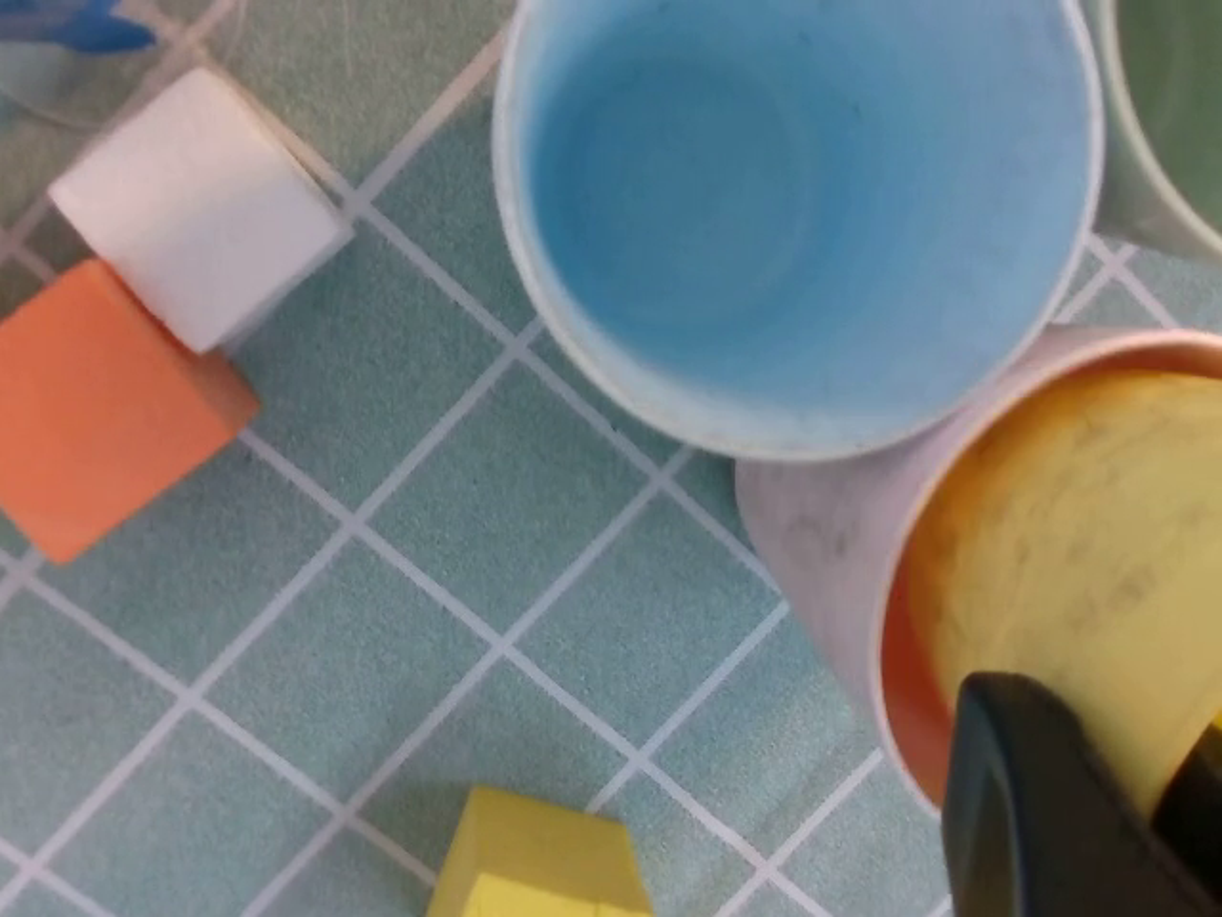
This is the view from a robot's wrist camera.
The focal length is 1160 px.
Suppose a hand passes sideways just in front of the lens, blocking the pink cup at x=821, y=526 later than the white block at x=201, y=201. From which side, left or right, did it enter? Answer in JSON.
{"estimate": "left"}

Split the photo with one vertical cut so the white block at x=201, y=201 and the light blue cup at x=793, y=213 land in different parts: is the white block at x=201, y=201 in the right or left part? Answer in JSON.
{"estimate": "left"}

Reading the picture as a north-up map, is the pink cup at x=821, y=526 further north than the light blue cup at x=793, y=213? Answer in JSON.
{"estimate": "no"}

